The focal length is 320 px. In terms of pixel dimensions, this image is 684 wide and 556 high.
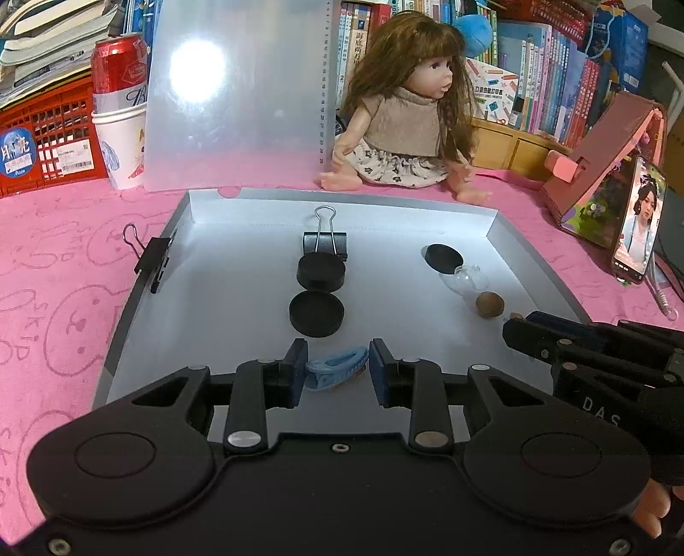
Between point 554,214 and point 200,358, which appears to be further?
point 554,214

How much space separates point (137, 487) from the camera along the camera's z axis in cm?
3.8

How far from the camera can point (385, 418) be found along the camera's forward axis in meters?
0.152

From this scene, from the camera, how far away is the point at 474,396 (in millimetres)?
80

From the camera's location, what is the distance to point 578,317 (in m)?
0.191

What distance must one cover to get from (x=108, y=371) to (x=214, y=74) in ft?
1.050

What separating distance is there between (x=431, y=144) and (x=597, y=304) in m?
0.274

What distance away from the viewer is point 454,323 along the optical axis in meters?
0.210

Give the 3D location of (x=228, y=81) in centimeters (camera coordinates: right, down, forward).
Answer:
(-12.5, -21.0, 29.8)

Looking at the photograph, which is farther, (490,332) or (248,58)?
(248,58)

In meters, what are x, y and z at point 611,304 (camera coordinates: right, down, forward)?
(0.304, 0.040, 0.260)

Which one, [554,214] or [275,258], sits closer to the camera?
[275,258]

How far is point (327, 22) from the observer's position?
0.308 m

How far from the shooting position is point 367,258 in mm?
250

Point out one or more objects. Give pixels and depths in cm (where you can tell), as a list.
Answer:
- black lid (444,258): 25.9 cm
- black binder clip (325,242): 23.9 cm
- upright clear clipboard (235,99)
- shallow grey tray (133,301): 15.0 cm
- paper cup (122,149): 27.6 cm
- doll (406,111): 34.3 cm

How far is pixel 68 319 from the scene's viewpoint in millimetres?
160

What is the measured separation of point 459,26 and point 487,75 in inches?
3.59

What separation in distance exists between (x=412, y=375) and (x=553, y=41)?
654 mm
